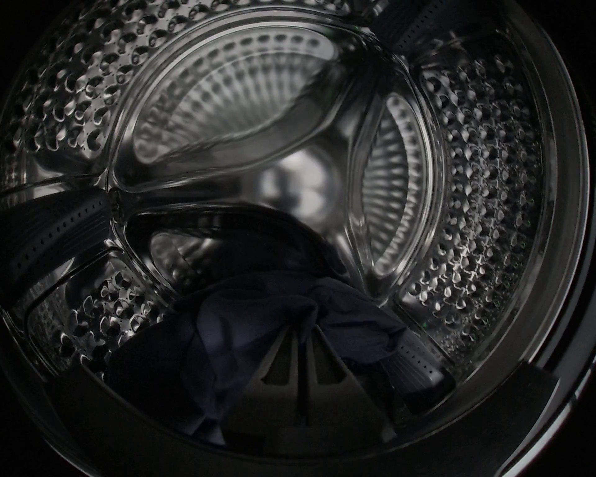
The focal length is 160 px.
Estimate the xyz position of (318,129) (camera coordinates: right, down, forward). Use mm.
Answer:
(21, -107, 141)

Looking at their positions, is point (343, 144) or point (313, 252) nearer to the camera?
point (343, 144)

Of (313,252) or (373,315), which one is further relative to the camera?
(313,252)

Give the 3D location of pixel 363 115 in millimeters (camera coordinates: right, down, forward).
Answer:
(75, -136, 146)

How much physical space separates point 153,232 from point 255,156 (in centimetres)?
15.9

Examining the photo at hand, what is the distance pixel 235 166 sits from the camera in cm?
14.2

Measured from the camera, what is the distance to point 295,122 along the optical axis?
0.138m

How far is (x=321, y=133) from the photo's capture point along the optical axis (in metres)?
0.143

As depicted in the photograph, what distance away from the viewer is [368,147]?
160 millimetres

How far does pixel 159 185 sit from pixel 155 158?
34mm

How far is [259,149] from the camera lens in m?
0.140

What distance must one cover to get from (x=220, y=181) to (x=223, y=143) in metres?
0.038

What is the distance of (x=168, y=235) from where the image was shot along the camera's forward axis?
0.173 m

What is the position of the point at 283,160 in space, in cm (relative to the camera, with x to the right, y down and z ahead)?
(-1.3, -7.4, 14.6)

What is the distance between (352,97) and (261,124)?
107mm

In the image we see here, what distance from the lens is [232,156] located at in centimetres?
13.9

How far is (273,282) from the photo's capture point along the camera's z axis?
147mm

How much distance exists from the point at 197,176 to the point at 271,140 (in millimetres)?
83

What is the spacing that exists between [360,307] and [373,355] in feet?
0.164

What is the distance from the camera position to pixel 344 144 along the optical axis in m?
0.151
